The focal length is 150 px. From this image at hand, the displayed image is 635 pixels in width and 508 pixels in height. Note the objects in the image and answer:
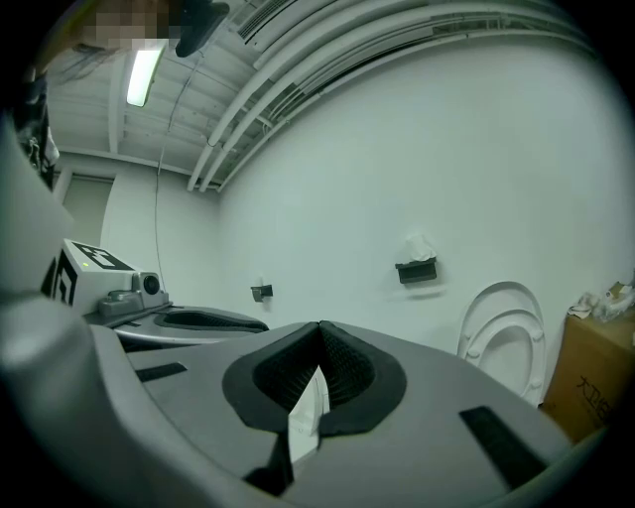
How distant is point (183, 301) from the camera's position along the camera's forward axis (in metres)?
1.470

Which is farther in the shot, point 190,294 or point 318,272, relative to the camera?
point 190,294

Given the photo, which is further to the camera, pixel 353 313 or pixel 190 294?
pixel 190 294

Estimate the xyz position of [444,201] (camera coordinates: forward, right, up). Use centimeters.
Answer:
(57.0, 59.3, 23.6)

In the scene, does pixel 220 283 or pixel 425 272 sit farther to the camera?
pixel 220 283

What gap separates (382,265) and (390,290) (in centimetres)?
13.4

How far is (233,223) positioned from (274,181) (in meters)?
0.869

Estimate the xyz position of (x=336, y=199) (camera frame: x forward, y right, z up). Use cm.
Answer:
(90.2, 11.3, 32.3)

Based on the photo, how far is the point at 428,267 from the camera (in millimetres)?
604

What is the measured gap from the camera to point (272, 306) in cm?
126.4

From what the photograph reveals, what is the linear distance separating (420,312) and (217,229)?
8.513 ft

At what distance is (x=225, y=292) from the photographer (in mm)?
1900

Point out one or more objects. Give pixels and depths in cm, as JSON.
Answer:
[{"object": "black wall holder", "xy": [416, 271], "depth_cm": 62.9}]

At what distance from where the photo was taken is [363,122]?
0.789 meters

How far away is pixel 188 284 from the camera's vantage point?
1575 mm

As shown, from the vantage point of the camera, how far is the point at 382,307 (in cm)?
73.3

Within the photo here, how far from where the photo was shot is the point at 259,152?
1481 mm

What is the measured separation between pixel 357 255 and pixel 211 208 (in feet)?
7.832
